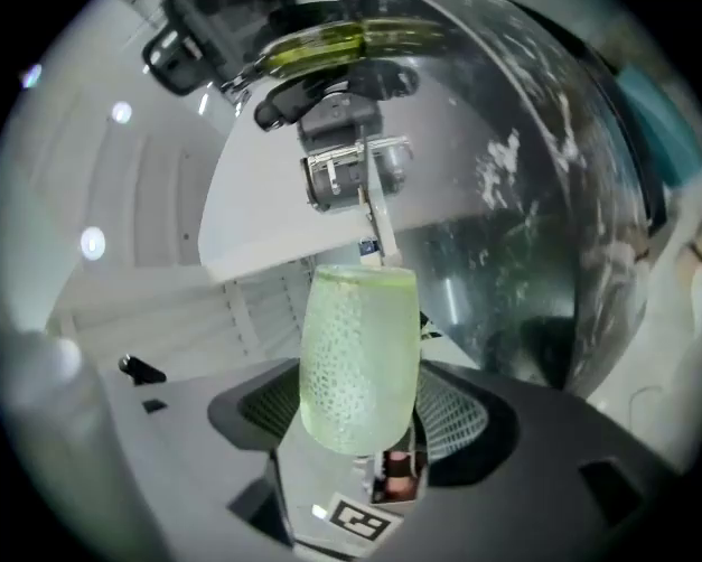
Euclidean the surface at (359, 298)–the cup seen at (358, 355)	2.6 cm
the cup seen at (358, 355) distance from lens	7.3 cm
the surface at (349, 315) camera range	7.4 cm
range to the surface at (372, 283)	7.4 cm
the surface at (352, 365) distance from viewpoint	7.3 cm
